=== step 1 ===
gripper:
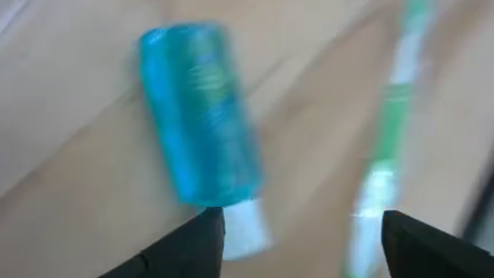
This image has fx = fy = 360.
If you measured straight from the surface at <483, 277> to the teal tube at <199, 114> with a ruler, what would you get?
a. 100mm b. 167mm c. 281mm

a

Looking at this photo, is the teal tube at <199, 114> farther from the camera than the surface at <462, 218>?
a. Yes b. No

b

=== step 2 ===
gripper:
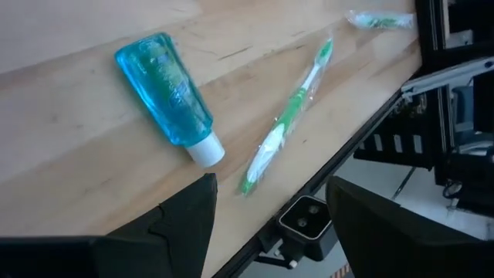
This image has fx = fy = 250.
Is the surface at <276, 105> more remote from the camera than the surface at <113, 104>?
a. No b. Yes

b

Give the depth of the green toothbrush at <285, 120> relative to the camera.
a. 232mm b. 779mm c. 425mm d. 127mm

a

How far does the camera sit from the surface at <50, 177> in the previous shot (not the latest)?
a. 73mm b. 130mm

b

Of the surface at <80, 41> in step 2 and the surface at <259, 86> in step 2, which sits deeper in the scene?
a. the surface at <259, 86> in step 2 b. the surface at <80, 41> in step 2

a

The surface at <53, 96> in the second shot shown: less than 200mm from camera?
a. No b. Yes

b

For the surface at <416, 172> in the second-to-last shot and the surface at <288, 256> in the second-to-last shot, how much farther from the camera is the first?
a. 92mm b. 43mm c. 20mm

b

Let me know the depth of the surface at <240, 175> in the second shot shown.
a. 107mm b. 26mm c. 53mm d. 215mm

d

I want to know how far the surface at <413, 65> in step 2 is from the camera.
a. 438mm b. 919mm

a

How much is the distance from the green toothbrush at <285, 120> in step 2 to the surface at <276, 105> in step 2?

17mm

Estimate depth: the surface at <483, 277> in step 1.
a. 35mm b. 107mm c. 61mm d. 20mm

c

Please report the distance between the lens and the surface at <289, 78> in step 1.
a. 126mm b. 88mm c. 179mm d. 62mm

c

